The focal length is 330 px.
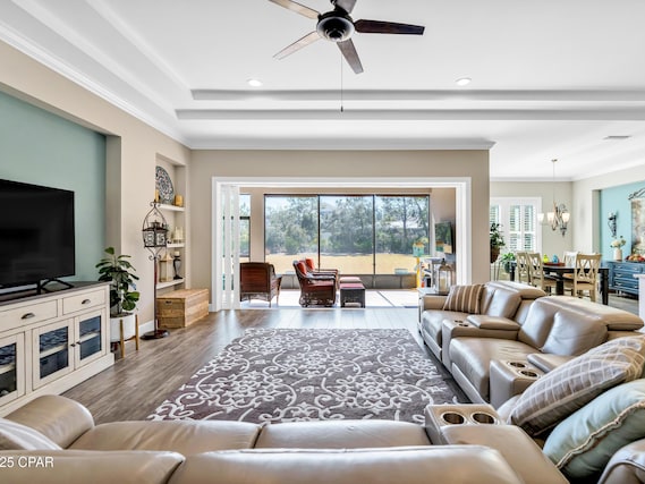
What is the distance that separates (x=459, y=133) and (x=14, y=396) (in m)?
5.82

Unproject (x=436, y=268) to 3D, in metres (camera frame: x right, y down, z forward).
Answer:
(1.73, 0.39, 4.87)

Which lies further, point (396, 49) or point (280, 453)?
point (396, 49)

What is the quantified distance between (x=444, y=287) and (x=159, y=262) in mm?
4179

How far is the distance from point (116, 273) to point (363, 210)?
6667 mm

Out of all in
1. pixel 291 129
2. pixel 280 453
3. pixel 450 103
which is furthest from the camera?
pixel 291 129

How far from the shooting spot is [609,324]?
203 centimetres

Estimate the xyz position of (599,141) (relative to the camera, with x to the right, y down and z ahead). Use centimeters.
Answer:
(473, -172, 543)

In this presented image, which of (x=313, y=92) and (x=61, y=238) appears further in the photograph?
(x=313, y=92)

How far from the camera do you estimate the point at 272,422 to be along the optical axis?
2.29 m

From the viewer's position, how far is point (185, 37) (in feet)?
10.1

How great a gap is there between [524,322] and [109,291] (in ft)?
13.1

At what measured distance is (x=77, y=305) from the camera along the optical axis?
2.99m

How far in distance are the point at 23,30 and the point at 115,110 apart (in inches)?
48.1

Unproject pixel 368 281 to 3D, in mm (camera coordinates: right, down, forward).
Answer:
(1322, 1112, 9180)

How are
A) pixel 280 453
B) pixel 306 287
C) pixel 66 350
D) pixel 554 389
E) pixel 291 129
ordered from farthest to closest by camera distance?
pixel 306 287, pixel 291 129, pixel 66 350, pixel 554 389, pixel 280 453

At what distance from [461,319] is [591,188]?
7.40 m

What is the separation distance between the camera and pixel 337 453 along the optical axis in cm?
72

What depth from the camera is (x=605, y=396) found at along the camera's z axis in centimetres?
105

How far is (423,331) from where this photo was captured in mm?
3883

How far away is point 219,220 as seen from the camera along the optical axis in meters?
5.90

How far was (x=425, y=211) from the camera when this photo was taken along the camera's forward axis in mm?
9221

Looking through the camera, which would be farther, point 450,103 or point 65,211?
point 450,103
